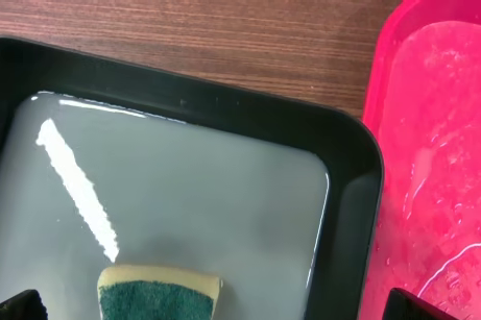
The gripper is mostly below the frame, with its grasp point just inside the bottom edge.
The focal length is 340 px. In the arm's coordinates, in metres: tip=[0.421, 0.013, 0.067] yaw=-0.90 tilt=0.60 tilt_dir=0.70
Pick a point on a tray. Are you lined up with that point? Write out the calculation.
Tray: pixel (7, 68)
Spot straight below the gripper: (214, 278)
Offset right in the picture ≈ -0.101 m
Offset up in the picture ≈ 0.098 m
Picture right, in the arm's axes = (cos(yaw), sin(yaw)) = (cos(-0.90), sin(-0.90)) = (0.622, -0.783)
Picture up, in the arm's axes = (-sin(yaw), cos(yaw)) = (0.783, 0.622)
Move = offset right × picture right + offset up × picture up = -0.101 × (0.622, -0.783) + 0.098 × (0.783, 0.622) = (0.014, 0.140) m
New position = tip + move = (0.421, 0.013) + (0.014, 0.140) = (0.435, 0.153) m
Distance to move = √(0.014² + 0.140²) = 0.141 m
Lined up (within 0.02 m)? 0.141 ≥ 0.02, so no
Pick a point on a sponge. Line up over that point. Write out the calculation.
Sponge: pixel (158, 300)
Spot straight below the gripper: (214, 278)
Offset right in the picture ≈ -0.023 m
Offset up in the picture ≈ -0.007 m
Picture right, in the arm's axes = (cos(yaw), sin(yaw)) = (cos(-0.90), sin(-0.90)) = (0.622, -0.783)
Picture up, in the arm's axes = (-sin(yaw), cos(yaw)) = (0.783, 0.622)
Move = offset right × picture right + offset up × picture up = -0.023 × (0.622, -0.783) + (-0.007) × (0.783, 0.622) = (-0.020, 0.014) m
New position = tip + move = (0.421, 0.013) + (-0.020, 0.014) = (0.401, 0.027) m
Distance to move = √((-0.020)² + 0.014²) = 0.024 m
Lined up before moving (within 0.02 m)? 0.024 ≥ 0.02, so no
